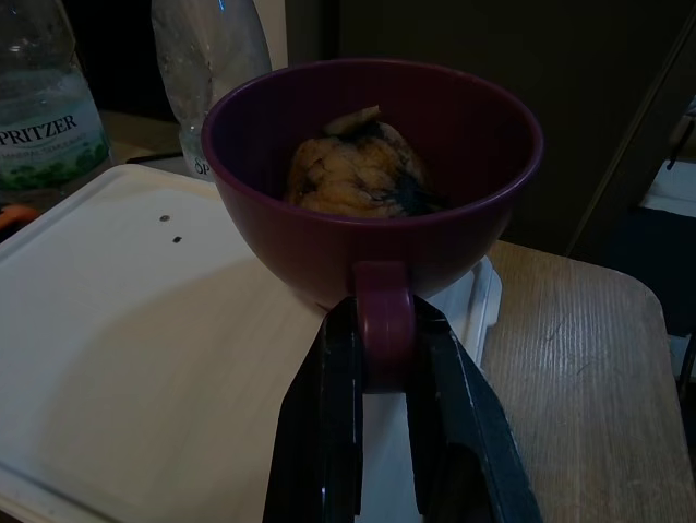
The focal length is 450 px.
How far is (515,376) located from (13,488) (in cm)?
22.9

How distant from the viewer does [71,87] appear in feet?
0.947

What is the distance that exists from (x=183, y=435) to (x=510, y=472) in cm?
14.9

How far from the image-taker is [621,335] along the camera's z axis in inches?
10.48

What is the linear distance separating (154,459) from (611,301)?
0.278 m

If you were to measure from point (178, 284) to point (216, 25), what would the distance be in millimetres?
141

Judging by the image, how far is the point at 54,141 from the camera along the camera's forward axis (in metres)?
0.288

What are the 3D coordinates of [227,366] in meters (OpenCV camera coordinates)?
(-0.053, 0.046, 0.196)

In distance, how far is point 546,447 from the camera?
0.703ft

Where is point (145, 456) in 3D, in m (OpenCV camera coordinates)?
(-0.078, 0.075, 0.170)

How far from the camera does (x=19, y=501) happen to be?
6.14 inches

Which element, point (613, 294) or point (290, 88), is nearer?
point (290, 88)

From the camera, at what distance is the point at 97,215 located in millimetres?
285

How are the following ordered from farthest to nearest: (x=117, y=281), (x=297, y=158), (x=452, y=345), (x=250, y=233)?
(x=117, y=281) > (x=297, y=158) > (x=250, y=233) > (x=452, y=345)

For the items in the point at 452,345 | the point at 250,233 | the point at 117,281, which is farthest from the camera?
the point at 117,281

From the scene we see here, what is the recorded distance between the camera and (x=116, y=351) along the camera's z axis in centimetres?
20.1

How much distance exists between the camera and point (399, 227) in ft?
0.302

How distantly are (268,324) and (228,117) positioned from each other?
0.340 ft

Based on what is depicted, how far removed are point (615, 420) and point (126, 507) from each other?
227 millimetres

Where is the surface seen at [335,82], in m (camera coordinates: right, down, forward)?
(-0.005, -0.073, 0.180)

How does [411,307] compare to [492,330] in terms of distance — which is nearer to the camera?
[411,307]

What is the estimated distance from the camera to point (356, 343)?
83 mm

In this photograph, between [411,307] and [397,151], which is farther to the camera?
[397,151]
